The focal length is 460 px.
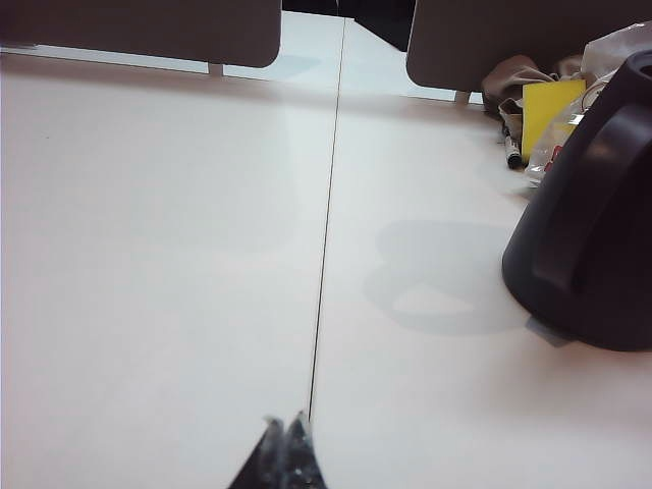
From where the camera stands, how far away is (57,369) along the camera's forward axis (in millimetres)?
256

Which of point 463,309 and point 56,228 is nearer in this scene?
point 463,309

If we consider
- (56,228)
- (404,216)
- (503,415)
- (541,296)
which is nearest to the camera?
(503,415)

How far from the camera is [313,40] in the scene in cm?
106.6

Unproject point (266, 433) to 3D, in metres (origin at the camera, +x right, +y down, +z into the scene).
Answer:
(-0.033, 0.097, 0.236)

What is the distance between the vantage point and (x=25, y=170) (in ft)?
1.431

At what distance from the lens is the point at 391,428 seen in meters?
0.246

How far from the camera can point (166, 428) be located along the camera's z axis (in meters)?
0.233

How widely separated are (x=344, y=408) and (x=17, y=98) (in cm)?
59.0

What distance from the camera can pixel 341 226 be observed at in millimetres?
408

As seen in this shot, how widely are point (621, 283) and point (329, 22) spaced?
118.8 centimetres

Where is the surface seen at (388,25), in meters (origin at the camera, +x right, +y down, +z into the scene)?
(0.154, -0.590, 1.265)

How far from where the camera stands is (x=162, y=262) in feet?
1.123

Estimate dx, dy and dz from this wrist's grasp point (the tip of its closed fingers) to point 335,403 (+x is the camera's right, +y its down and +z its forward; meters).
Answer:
(0.011, 0.051, 0.159)

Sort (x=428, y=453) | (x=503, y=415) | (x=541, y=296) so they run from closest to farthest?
(x=428, y=453) < (x=503, y=415) < (x=541, y=296)

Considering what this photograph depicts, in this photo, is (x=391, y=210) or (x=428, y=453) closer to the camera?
(x=428, y=453)

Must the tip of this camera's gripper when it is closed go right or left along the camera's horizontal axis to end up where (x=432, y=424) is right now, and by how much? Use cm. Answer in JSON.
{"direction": "right", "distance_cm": 6.3}

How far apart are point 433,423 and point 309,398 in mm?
68

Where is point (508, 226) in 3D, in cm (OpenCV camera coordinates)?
(16.7, -1.5, 43.8)

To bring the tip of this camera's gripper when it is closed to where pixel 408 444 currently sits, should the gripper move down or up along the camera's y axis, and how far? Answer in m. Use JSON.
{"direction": "down", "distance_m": 0.066}

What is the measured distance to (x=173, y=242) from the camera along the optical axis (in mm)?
365

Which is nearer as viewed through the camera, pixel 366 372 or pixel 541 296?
pixel 366 372

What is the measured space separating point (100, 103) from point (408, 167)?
0.401 m

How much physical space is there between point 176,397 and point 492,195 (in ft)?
1.230

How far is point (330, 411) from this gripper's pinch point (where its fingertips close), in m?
0.164

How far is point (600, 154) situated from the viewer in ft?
0.849

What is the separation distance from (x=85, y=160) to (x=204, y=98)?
0.780 ft
